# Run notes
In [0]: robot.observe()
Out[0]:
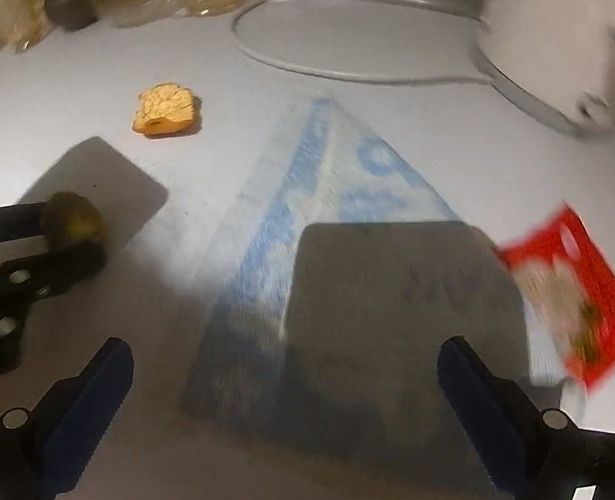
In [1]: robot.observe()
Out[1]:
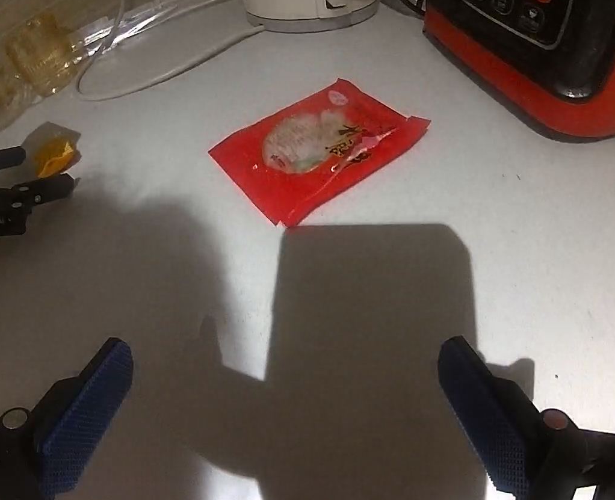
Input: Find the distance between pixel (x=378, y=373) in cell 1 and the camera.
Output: about 6.1 inches
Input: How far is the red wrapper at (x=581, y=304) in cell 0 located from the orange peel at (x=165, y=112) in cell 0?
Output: about 10.0 inches
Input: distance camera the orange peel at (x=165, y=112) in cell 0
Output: about 7.8 inches
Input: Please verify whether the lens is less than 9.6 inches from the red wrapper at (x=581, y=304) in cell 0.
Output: yes
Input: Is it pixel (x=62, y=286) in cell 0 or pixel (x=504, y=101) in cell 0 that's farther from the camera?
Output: pixel (x=504, y=101) in cell 0
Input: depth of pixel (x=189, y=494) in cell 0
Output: about 4.5 inches
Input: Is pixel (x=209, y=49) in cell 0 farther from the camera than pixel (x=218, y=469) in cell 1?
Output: yes
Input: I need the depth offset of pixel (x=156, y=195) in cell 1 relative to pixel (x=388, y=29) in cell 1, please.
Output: about -3.2 inches
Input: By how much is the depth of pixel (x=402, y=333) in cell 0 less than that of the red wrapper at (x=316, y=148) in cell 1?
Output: 3.0 inches
